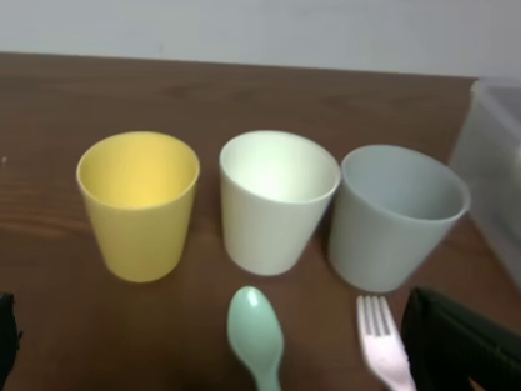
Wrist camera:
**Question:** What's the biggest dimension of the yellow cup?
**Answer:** 3.9 in.

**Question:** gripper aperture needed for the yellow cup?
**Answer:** 2.6 in.

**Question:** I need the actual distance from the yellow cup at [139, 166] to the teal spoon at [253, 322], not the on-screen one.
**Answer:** 5.2 in.

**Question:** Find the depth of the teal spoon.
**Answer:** 10.0 in.

